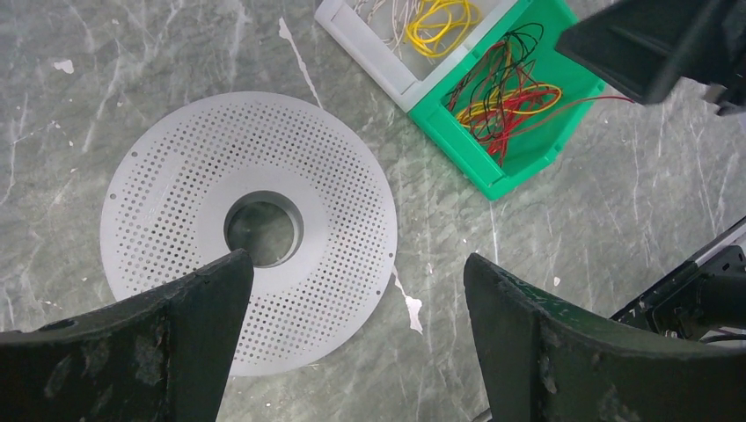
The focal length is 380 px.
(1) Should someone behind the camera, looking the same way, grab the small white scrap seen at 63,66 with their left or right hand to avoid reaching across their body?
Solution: left
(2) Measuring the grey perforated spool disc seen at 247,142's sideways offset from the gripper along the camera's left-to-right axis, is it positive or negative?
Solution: negative
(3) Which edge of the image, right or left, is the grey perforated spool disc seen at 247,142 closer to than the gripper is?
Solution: left
